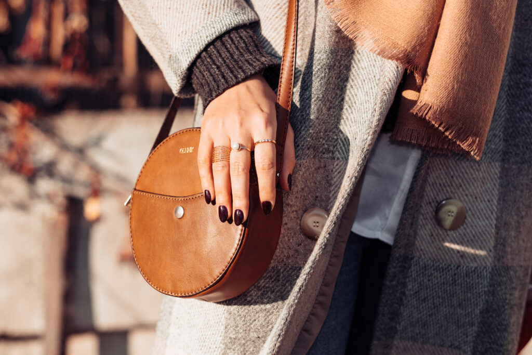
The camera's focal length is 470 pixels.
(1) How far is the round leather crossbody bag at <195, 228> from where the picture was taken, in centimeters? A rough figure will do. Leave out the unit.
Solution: 53
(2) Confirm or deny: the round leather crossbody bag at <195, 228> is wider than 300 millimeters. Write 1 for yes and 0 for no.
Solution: 0
